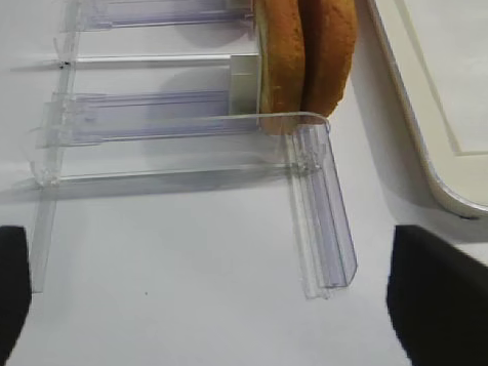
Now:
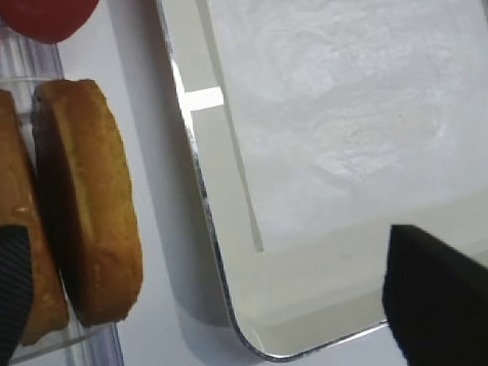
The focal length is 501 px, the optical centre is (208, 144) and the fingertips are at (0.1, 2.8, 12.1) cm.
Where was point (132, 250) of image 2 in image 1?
[350, 12]
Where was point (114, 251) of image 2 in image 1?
[339, 8]
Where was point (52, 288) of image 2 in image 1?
[298, 33]
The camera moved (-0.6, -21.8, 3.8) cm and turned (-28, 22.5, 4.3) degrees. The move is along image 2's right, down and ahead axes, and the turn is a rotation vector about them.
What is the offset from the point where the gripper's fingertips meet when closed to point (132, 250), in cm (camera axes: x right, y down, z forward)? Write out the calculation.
Same point in image 1: (350, 12)
Lens distortion: small
Corrected for the turn = (350, 12) rotated by (28, -22.5, -4.3) degrees = (133, -316)
Parallax in y = -316 - 250 = -566 px
Pixels from centre = -316 - 144 = -460 px
Depth = (focal length × move down - pixels from centre × move ahead) / parallax = (501 × (-21.8) - (-460) × 3.8) / (-566) = (-10921.8 - (-1748)) / (-566) = -9173.8 / (-566) = 16.2 cm
Right of the camera = (x - centre x) × depth / focal length = (132 - 208) × 16.2 / 501 = -2.5 cm
Down from the camera = (y - centre y) × depth / focal length = (250 - 144) × 16.2 / 501 = 3.4 cm
Offset = (right, down, depth) - fingertips = (-2.5, 3.4, 16.2) - (0.1, 2.8, 12.1) = (-2.6, 0.6, 4.1) cm
Would closing now pinch that exact spot? no
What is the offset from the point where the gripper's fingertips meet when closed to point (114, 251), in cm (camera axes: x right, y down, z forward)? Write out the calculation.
Same point in image 1: (339, 8)
Lens distortion: small
Corrected for the turn = (339, 8) rotated by (28, -22.5, -4.3) degrees = (119, -325)
Parallax in y = -325 - 251 = -576 px
Pixels from centre = -325 - 144 = -469 px
Depth = (focal length × move down - pixels from centre × move ahead) / parallax = (501 × (-21.8) - (-469) × 3.8) / (-576) = (-10921.8 - (-1782.2)) / (-576) = -9139.6 / (-576) = 15.9 cm
Right of the camera = (x - centre x) × depth / focal length = (114 - 208) × 15.9 / 501 = -3.0 cm
Down from the camera = (y - centre y) × depth / focal length = (251 - 144) × 15.9 / 501 = 3.4 cm
Offset = (right, down, depth) - fingertips = (-3.0, 3.4, 15.9) - (0.1, 2.8, 12.1) = (-3.1, 0.6, 3.8) cm
Would closing now pinch that exact spot? no
